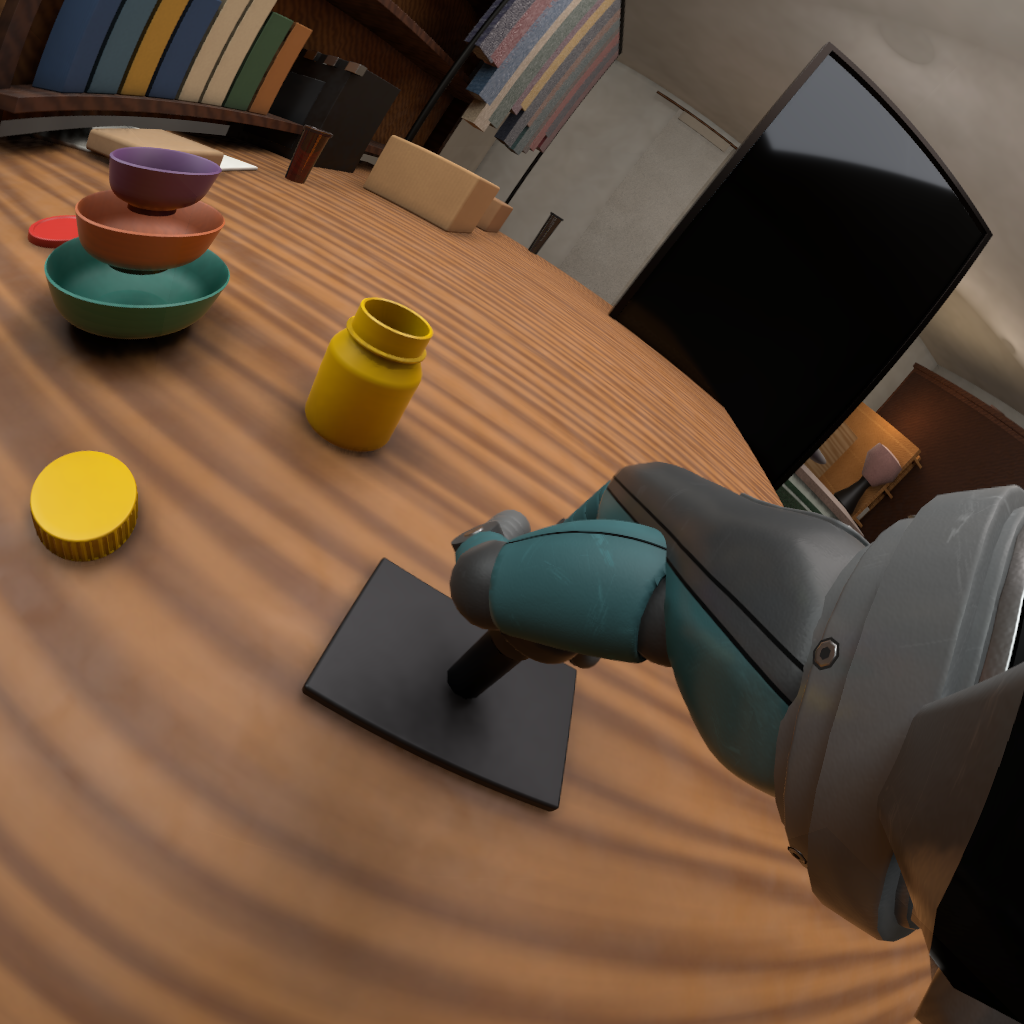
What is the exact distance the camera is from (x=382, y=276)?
57.2 centimetres

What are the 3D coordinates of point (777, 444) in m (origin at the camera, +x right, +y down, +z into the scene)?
(1.077, -0.274, 1.670)

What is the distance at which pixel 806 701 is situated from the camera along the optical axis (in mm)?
44

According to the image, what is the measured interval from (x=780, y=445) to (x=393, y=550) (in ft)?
6.07

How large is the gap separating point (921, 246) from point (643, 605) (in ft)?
6.93

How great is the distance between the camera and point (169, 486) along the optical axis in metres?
0.20

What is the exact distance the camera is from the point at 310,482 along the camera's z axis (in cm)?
25.7

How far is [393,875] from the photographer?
0.14 m

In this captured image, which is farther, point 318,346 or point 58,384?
point 318,346

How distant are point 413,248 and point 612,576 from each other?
0.89 meters

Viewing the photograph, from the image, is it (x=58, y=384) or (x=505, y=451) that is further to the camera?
(x=505, y=451)

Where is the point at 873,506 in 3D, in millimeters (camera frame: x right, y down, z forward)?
(3303, -50, 3374)

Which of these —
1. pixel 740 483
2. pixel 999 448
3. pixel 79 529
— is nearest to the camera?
pixel 79 529

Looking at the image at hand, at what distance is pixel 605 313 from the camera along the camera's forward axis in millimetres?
1543

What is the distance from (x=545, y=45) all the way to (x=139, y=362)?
7.148ft

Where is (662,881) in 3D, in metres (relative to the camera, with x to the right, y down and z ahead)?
(0.082, 0.200, 0.188)

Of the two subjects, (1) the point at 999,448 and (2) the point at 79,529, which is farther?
(1) the point at 999,448

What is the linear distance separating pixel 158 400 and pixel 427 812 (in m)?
0.27

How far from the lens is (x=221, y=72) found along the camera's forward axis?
0.53 meters

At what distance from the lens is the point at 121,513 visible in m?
0.15

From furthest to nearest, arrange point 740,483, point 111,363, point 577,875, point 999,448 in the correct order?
point 999,448 → point 740,483 → point 111,363 → point 577,875

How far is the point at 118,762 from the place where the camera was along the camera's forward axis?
106mm

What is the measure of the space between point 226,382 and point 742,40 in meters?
3.92
